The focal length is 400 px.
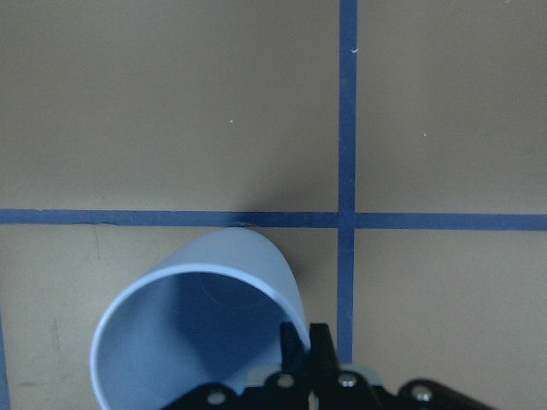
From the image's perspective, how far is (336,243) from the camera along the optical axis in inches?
9.48

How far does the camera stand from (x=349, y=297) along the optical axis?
24.5 centimetres

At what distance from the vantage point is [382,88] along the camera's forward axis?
22.7 cm

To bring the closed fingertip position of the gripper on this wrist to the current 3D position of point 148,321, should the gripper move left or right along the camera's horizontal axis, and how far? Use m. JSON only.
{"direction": "left", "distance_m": 0.068}

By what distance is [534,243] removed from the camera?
23.2 cm

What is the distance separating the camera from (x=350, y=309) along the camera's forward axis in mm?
247

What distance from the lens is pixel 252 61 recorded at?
231mm

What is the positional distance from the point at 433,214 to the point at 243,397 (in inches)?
6.55

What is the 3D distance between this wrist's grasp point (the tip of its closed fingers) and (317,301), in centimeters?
8.8

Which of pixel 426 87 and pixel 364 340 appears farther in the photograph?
pixel 364 340

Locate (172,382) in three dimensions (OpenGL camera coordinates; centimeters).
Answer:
(-4.4, -7.6, -17.0)

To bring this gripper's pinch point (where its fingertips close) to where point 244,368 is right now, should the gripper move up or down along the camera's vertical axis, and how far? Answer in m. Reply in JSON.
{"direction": "down", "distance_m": 0.019}

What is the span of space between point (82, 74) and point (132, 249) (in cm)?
11.1

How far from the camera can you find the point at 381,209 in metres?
0.236

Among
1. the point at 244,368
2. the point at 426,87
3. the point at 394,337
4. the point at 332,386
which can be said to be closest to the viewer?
the point at 332,386

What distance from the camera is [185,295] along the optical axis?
0.213m

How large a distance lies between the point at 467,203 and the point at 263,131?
0.416ft

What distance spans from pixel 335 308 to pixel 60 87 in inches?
8.54

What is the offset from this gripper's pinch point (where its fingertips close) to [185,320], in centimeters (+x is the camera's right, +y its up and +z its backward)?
(-5.7, -0.1, -4.3)

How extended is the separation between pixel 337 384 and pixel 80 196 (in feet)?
0.674

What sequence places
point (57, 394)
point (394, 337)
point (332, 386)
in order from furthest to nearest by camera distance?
point (57, 394), point (394, 337), point (332, 386)

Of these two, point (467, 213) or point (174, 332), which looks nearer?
point (174, 332)

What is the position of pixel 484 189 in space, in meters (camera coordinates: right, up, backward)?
(0.121, 0.009, -0.230)

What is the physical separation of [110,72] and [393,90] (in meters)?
0.167

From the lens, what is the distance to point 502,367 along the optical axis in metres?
0.244

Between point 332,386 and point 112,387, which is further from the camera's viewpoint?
point 112,387

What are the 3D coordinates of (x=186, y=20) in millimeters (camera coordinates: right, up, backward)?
(-51, 108, -231)
